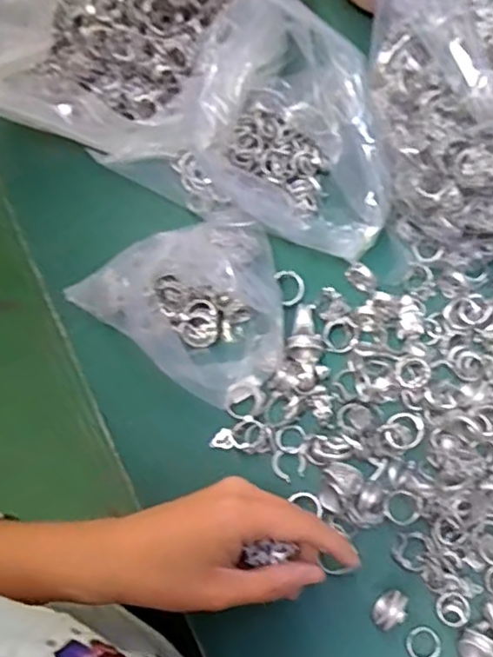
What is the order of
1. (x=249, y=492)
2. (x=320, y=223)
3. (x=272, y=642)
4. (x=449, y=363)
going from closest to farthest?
(x=249, y=492)
(x=272, y=642)
(x=449, y=363)
(x=320, y=223)

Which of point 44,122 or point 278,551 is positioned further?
point 44,122

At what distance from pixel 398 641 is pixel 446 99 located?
0.33 metres

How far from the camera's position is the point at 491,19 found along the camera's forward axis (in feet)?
1.09

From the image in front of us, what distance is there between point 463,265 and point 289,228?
12.6 centimetres

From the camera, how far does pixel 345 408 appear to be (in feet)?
1.31

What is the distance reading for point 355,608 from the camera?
35.3cm

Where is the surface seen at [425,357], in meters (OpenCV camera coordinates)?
(0.122, 0.021, 0.399)

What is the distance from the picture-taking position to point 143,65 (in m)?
0.47

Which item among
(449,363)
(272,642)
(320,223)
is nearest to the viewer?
(272,642)

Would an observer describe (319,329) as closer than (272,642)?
No

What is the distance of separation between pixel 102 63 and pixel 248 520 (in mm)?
359

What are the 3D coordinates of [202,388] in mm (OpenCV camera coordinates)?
(-25, 41, 403)

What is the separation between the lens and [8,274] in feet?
4.33

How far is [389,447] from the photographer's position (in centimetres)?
38.7

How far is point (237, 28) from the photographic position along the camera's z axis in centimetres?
40.1

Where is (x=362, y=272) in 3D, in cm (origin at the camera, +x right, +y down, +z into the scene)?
(8.3, -3.7, 42.5)

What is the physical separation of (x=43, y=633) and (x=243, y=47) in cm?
34.4

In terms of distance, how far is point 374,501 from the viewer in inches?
14.57

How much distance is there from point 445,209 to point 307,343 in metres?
0.12

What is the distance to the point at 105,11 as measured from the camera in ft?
1.60

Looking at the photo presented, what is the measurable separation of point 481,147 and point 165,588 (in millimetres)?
298

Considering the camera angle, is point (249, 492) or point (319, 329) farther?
point (319, 329)
